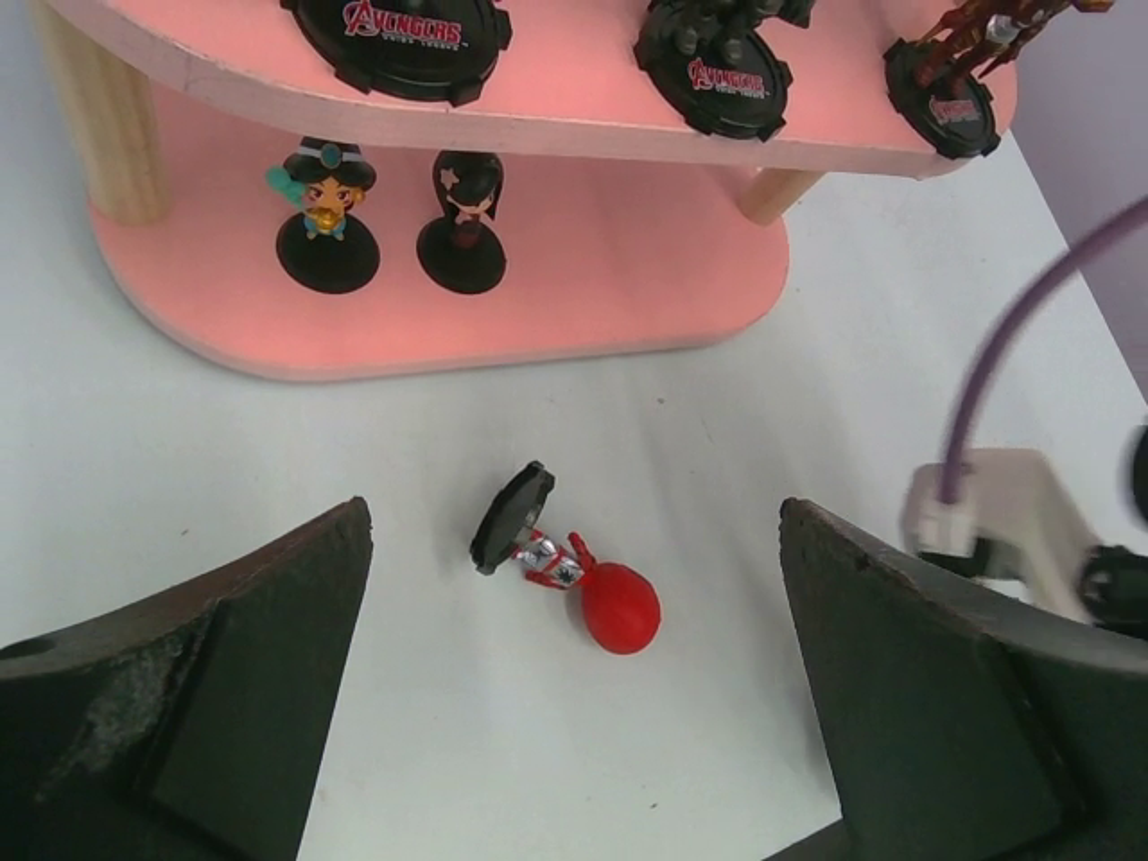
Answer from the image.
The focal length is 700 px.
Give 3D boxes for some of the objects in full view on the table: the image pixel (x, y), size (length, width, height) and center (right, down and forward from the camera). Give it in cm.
- red figurine: [621, 608]; [9.8, 4.7, 4.8]; [-0.5, 7.0, 33.1] cm

